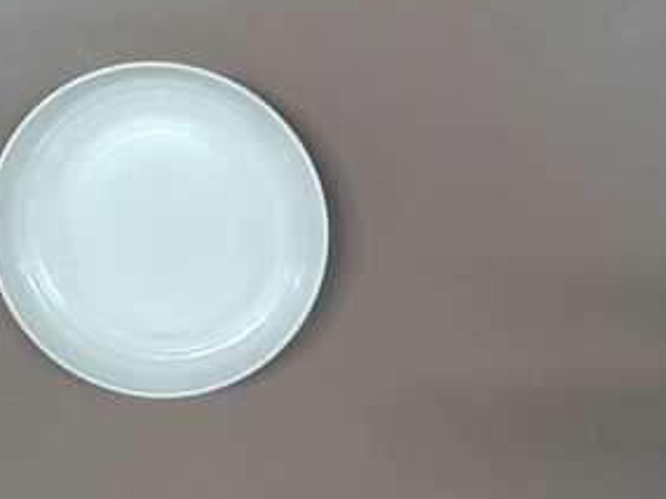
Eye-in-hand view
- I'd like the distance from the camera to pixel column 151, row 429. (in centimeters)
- The depth is 57.8 cm.
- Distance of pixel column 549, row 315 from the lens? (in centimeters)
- I'd estimate 56.5 cm.
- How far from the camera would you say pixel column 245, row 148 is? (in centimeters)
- It's roughly 53.7 cm from the lens.
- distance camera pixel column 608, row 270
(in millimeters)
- Around 560 mm.
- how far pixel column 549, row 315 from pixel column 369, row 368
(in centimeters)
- They're about 11.7 cm apart.
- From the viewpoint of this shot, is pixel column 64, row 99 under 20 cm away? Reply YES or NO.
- NO.
